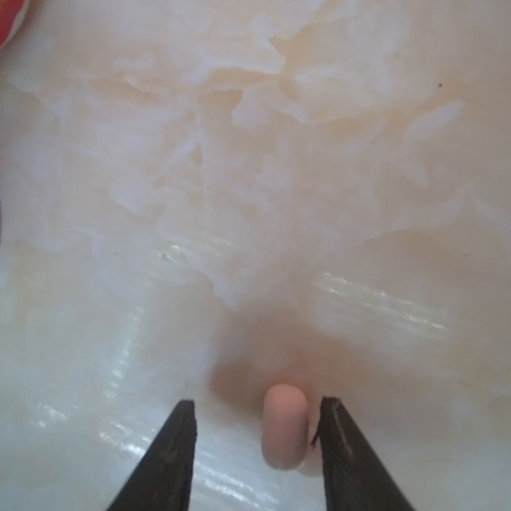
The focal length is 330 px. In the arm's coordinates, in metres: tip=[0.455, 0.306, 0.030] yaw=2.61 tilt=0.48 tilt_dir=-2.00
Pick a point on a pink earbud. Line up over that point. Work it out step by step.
Pink earbud: pixel (285, 433)
Where the gripper would land: (258, 402)
Gap right in the picture ≈ 0.009 m
Gap up in the picture ≈ -0.005 m
Picture right, in the arm's axes = (cos(yaw), sin(yaw)) = (cos(2.61), sin(2.61)) = (-0.862, 0.507)
Picture up, in the arm's axes = (-sin(yaw), cos(yaw)) = (-0.507, -0.862)
Move = gap right × picture right + gap up × picture up = 0.009 × (-0.862, 0.507) + (-0.005) × (-0.507, -0.862) = (-0.005, 0.009) m
New position = tip + move = (0.455, 0.306) + (-0.005, 0.009) = (0.450, 0.315) m
Distance to move = √((-0.005)² + 0.009²) = 0.010 m
Lined up before moving (within 0.02 m)? 0.010 < 0.02, so yes
